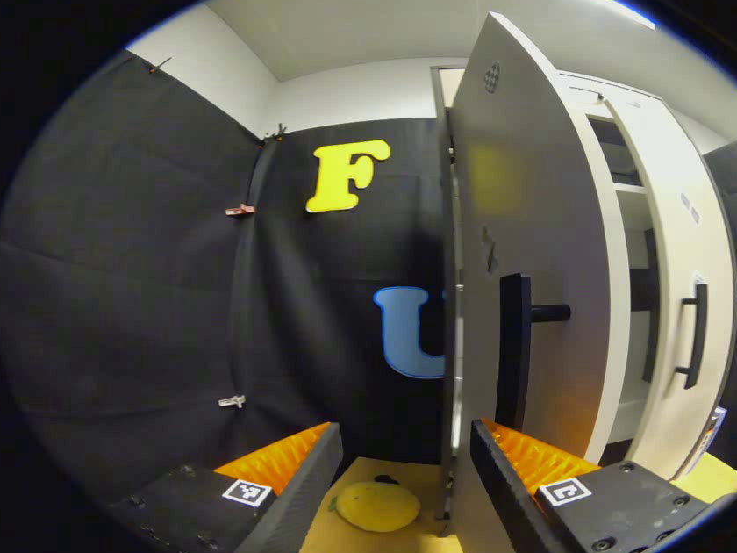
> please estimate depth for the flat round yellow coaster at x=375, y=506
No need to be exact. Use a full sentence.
Seen from the camera, the flat round yellow coaster at x=375, y=506 lies at a depth of 44 centimetres.
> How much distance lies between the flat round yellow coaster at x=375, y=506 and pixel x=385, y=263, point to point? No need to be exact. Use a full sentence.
The segment joining the flat round yellow coaster at x=375, y=506 and pixel x=385, y=263 has a length of 77 centimetres.
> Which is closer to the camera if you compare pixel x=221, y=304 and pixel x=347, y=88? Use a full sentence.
Of pixel x=221, y=304 and pixel x=347, y=88, nearest the camera position is pixel x=221, y=304.
